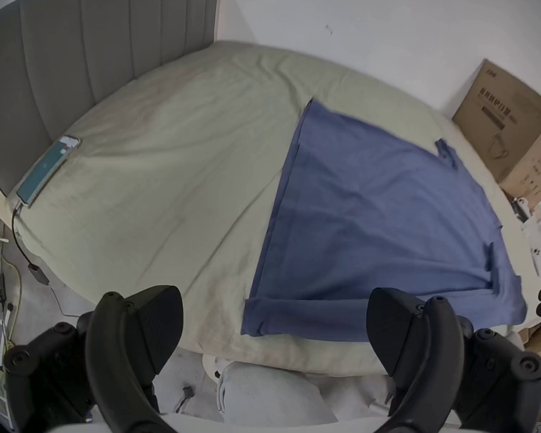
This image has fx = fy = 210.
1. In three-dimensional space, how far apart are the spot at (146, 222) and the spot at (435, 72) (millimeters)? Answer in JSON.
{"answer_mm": 1392}
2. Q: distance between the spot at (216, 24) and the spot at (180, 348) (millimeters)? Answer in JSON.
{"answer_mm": 1252}
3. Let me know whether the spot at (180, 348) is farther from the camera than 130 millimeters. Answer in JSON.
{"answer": true}
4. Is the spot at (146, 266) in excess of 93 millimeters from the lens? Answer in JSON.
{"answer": true}
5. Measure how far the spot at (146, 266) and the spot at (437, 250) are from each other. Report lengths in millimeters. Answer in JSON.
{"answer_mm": 421}
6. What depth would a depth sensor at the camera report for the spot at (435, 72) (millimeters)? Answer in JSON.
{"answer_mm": 684}
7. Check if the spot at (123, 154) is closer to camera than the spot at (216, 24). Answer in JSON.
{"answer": true}
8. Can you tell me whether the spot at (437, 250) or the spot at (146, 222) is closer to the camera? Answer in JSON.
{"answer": "spot at (146, 222)"}
